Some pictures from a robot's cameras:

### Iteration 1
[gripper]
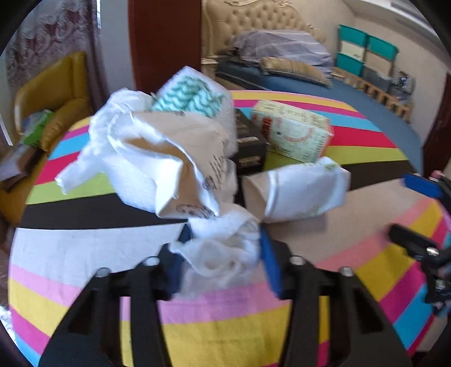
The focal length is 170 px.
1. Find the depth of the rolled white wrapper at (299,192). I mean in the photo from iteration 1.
About 127 mm.
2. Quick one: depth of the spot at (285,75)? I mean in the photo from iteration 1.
About 1018 mm.

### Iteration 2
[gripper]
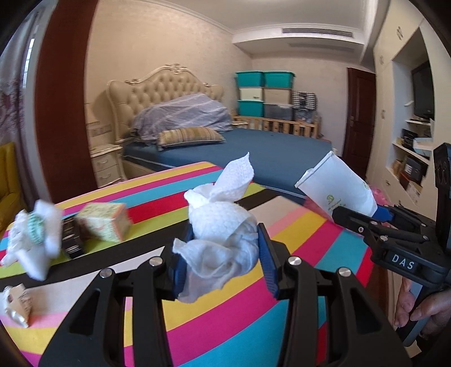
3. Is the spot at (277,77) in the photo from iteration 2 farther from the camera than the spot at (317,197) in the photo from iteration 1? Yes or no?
Yes.
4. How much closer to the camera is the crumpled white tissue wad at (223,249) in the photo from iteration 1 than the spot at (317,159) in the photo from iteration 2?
1025 mm.
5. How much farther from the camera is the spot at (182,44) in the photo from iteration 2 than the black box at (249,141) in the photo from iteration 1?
1749 mm.
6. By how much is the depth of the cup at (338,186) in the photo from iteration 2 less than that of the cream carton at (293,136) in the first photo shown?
49 mm.
